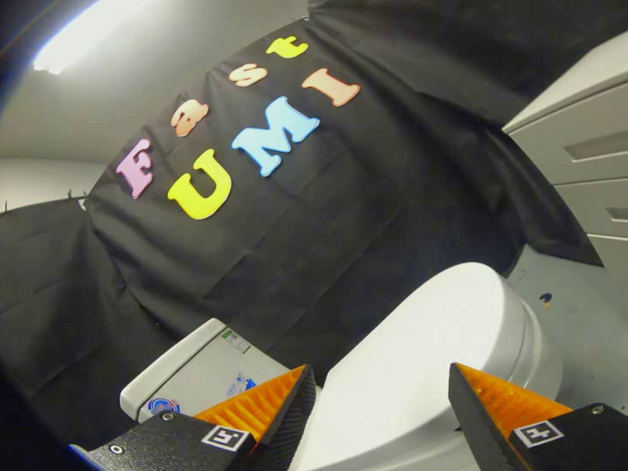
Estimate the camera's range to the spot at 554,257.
Close to 65.5 centimetres.
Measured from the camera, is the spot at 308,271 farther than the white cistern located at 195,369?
yes
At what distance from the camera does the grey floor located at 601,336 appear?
Estimated at 31.3 centimetres.
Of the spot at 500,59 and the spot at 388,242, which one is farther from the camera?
It's the spot at 388,242.
